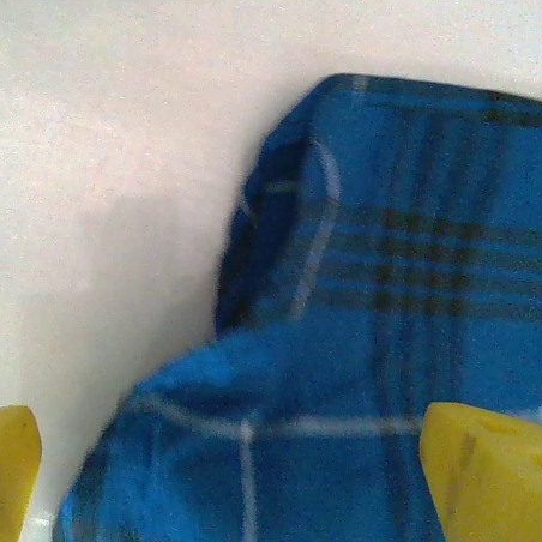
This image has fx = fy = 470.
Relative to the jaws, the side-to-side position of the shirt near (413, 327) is 6 cm right.
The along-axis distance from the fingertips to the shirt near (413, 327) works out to 6 cm.
